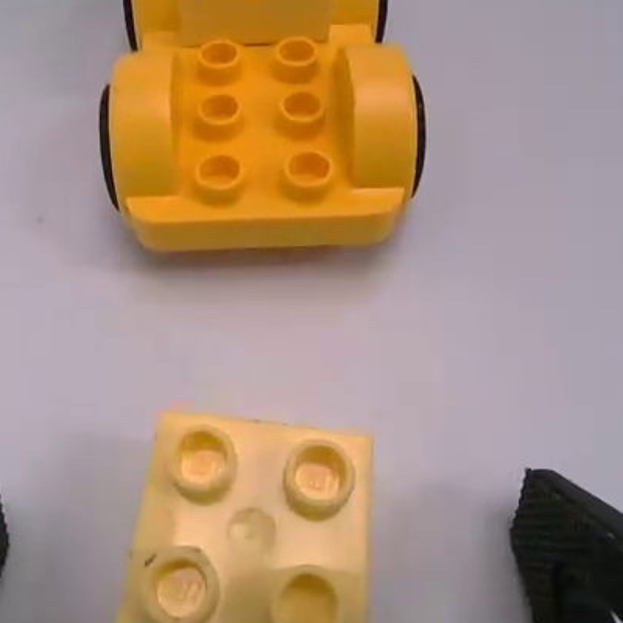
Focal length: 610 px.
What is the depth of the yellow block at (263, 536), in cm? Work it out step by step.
Real size ≈ 3.1 cm
Edges: (136, 533), (368, 539)
Size in pixels = √((368 − 136)² + (539 − 533)²) = 232 px
Depth = focal length × real size / size in pixels = 610 × 3.1 / 232 = 8.2 cm
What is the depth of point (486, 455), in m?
0.107
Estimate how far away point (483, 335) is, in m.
0.119
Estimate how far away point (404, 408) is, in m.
0.111
